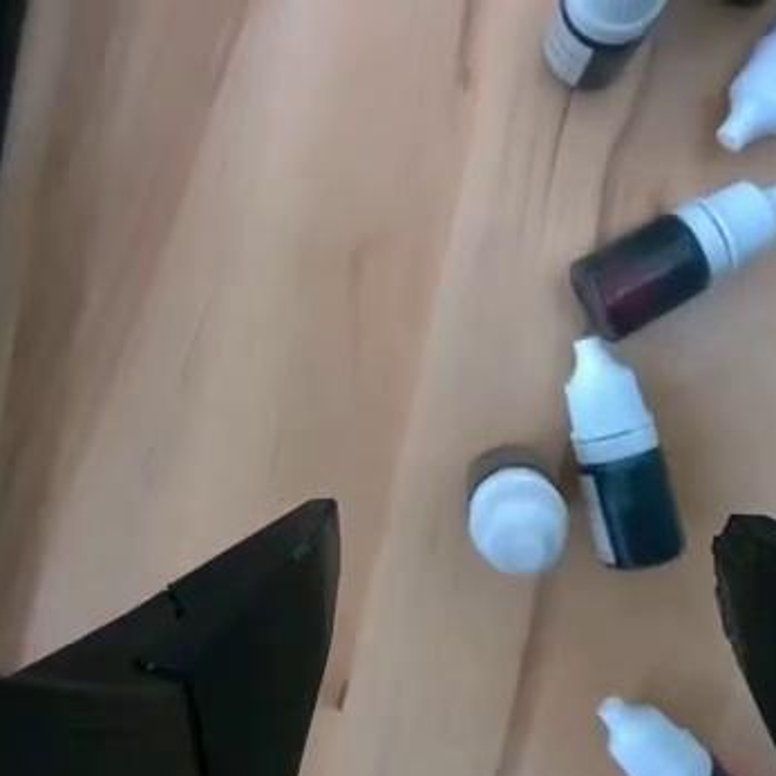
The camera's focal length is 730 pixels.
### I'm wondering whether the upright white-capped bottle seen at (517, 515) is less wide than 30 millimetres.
yep

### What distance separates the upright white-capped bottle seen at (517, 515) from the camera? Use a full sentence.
Measured from the camera, the upright white-capped bottle seen at (517, 515) is 134 millimetres away.

